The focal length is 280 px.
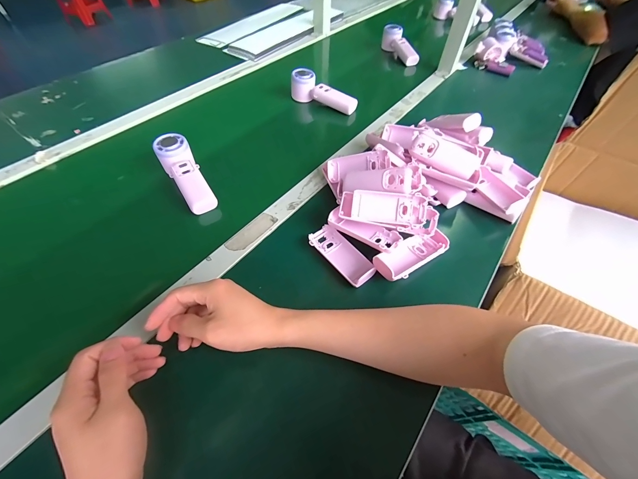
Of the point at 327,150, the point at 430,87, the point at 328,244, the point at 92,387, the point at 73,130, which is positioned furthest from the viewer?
the point at 327,150

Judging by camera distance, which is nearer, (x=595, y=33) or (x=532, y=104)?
(x=532, y=104)

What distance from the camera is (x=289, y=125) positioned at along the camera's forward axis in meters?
1.023

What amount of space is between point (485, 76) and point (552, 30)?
741 mm

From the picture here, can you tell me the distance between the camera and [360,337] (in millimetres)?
298

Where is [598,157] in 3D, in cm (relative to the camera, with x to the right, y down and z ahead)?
(61.6, -18.0, 61.7)

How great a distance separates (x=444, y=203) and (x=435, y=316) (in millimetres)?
240

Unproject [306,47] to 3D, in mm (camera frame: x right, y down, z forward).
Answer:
(-40, -612, 892)

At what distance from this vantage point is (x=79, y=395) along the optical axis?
9.32 inches

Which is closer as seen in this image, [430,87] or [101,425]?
[101,425]

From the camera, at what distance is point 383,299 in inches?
15.61

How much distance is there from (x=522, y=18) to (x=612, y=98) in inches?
35.77

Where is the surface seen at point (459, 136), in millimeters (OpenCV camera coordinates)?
(264, -193, 525)

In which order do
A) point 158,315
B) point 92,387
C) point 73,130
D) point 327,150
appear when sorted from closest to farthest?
1. point 92,387
2. point 158,315
3. point 73,130
4. point 327,150

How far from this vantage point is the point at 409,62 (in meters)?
0.793

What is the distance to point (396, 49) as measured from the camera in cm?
81.7

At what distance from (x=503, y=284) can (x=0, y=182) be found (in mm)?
857

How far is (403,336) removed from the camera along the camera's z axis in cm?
29.3

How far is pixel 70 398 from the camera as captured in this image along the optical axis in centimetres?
23.2

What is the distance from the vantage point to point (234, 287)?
31.0 cm

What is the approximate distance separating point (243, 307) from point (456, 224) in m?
0.371

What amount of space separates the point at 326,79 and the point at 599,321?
102.6 cm
